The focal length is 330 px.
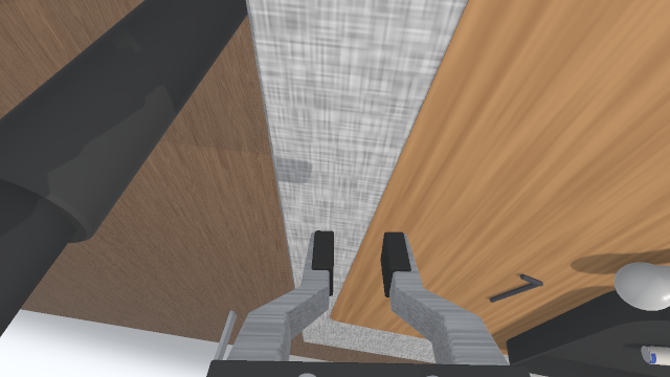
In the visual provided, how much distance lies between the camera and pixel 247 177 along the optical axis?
59.00 inches

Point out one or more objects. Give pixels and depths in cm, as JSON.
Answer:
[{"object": "hex key", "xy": [520, 289], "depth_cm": 24.7}]

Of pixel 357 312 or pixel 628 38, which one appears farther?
pixel 357 312

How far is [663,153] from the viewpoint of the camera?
0.139m

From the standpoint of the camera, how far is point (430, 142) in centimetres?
15.3

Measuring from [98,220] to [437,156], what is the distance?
0.242 m

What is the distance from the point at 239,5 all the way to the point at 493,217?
0.410 meters

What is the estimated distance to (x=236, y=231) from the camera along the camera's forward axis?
75.31 inches

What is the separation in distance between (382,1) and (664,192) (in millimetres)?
160

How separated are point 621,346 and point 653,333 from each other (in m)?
0.040

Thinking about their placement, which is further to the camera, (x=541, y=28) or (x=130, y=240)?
(x=130, y=240)

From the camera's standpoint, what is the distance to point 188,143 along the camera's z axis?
1380 mm

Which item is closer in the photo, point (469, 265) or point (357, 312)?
point (469, 265)

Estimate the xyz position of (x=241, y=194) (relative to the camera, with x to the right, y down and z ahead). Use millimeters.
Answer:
(-457, 28, 1609)

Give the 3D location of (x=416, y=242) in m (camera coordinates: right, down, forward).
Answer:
(0.054, 0.036, 0.222)

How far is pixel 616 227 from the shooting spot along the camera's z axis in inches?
7.10

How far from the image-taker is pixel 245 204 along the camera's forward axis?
1676mm

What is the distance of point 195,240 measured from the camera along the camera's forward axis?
6.808ft
